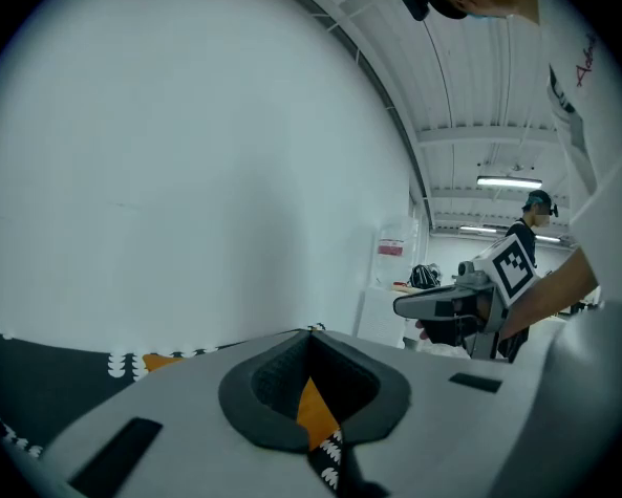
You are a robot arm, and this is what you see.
Operator: I want to know how far the point at (441, 229) is from the camera. Measure in cm. Just the number.
Robot: 522.0
Operator: What's the depth of the point at (382, 232) in this frame? Measure in cm. Just the number.
Robot: 101.4
Operator: What's the distance from my viewpoint to the point at (170, 235)? Measure in cm. Just the number.
Robot: 31.0
Operator: Estimate depth: the point at (350, 241). Measure in cm. Just the number.
Robot: 89.9
Operator: Between the point at (350, 241) and the point at (170, 235), what's the distance? Measure in cm. Just the number.
Robot: 82.1
